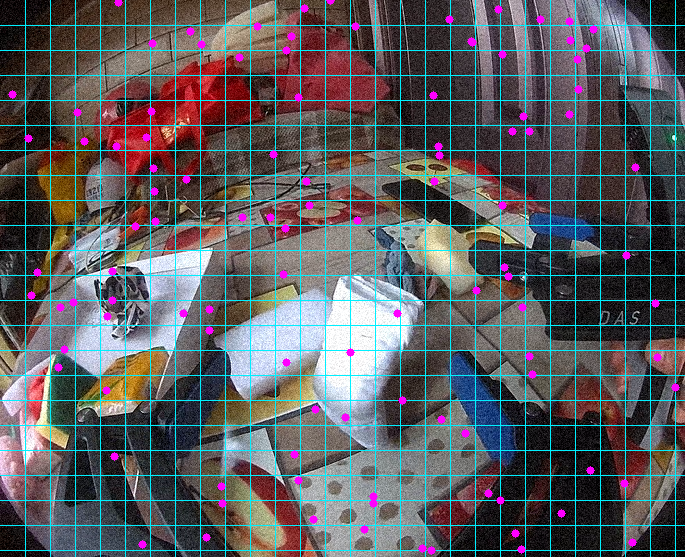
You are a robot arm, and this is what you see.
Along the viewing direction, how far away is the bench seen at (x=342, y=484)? 10.6 cm
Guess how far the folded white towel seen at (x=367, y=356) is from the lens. 11.4 cm
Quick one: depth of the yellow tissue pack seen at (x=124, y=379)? 10.5 cm
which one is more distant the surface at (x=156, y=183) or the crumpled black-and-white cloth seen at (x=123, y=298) the surface at (x=156, y=183)
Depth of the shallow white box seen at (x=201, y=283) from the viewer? 18.5 cm
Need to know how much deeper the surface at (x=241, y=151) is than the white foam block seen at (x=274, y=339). 40.1 cm
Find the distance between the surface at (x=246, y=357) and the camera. 15.2 cm
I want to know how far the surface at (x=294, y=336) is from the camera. 16.5 cm
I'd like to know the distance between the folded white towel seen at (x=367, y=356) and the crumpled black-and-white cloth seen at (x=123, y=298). 22.6 cm
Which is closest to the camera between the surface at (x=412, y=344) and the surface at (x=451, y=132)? the surface at (x=412, y=344)
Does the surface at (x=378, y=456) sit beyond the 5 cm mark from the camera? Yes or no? yes
